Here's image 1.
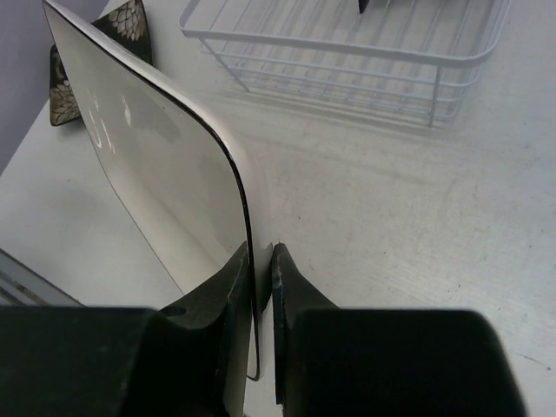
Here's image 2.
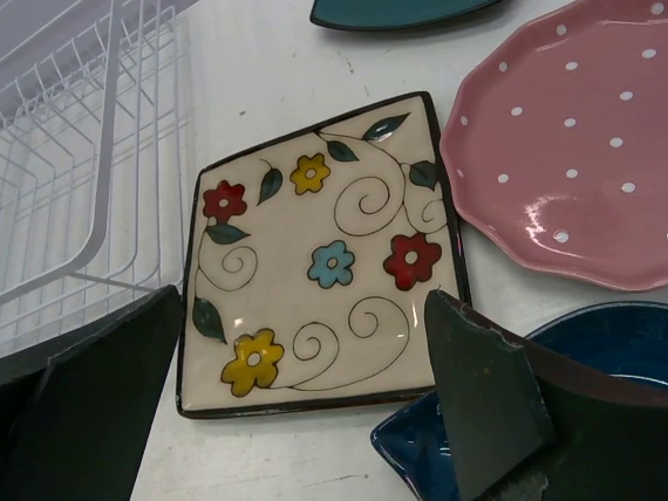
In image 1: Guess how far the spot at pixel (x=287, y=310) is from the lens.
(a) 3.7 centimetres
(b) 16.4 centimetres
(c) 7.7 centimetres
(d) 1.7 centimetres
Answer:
c
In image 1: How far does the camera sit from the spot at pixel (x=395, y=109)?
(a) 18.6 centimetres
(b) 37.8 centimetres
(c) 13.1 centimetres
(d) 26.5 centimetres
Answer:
b
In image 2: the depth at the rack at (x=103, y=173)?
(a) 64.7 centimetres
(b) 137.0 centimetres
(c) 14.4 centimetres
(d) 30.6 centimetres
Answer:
d
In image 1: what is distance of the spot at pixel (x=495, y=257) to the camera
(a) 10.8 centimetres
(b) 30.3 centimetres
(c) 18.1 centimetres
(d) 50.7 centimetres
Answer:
b
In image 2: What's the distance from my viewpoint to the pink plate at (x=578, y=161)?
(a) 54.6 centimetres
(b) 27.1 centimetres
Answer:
b
